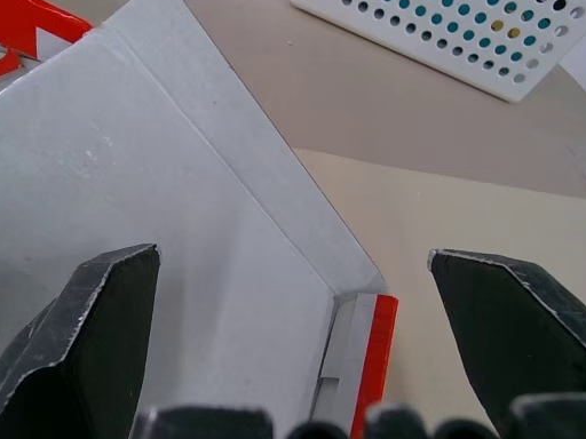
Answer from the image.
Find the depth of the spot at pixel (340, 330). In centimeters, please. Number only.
17.8
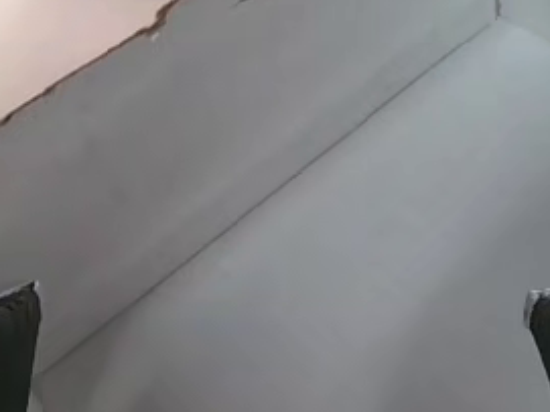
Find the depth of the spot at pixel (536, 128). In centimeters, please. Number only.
23.9
